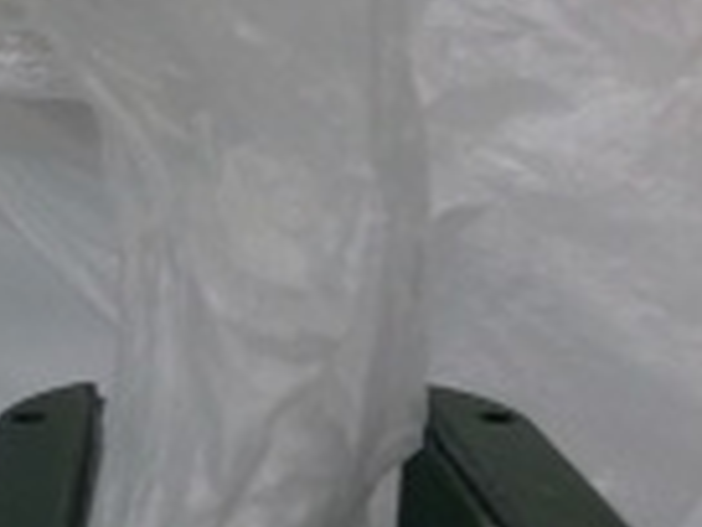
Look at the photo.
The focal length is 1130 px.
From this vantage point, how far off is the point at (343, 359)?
roughly 0.092 meters

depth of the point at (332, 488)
roughly 0.089 meters

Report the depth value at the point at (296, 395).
roughly 0.090 meters

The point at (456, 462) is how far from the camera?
roughly 0.089 meters

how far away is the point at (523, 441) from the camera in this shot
roughly 0.093 meters

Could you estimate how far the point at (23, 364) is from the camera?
roughly 0.247 meters

